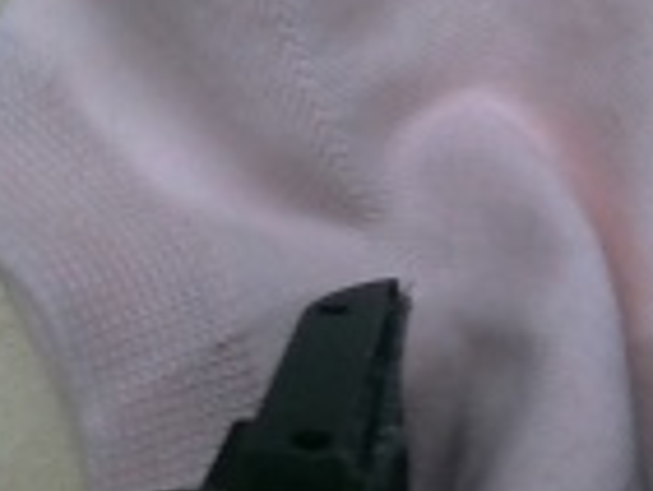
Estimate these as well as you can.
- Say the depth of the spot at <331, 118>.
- 3.9 in
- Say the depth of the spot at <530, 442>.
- 3.4 in
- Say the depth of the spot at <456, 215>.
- 3.8 in
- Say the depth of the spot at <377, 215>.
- 3.9 in
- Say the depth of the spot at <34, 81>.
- 4.8 in
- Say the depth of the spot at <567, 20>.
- 3.9 in
